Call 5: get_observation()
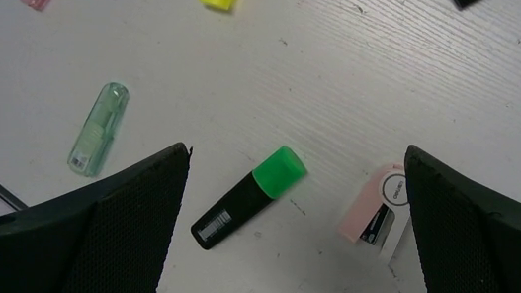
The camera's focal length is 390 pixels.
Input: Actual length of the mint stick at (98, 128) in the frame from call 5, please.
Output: roughly 8.6 centimeters
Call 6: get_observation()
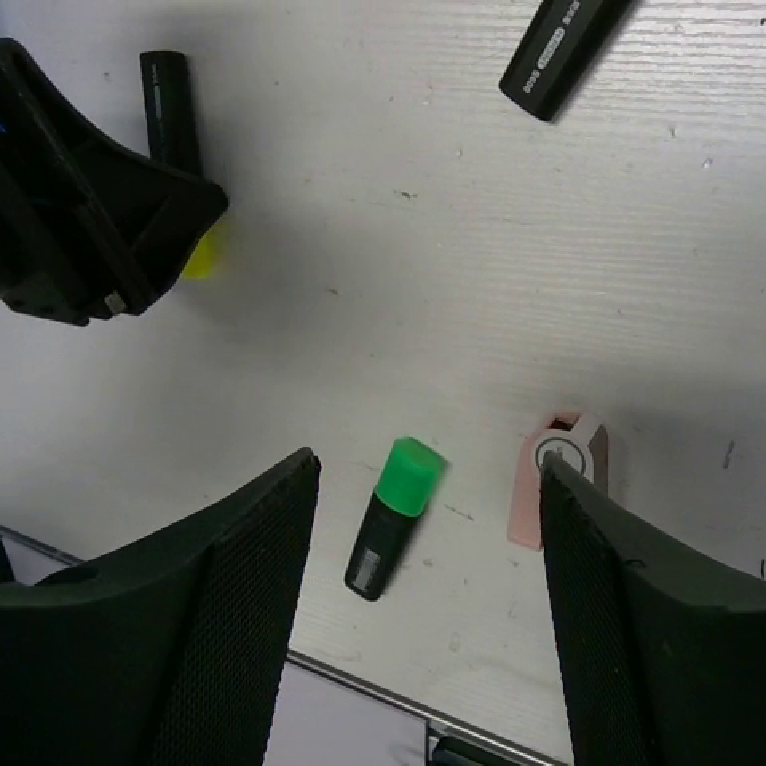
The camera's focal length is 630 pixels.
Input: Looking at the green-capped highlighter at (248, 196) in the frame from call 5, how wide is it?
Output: roughly 2.7 centimeters
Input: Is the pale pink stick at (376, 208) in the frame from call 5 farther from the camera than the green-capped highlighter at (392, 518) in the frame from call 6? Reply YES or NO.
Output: NO
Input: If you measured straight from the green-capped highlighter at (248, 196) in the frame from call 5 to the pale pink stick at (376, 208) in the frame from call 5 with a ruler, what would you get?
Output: roughly 9.5 centimeters
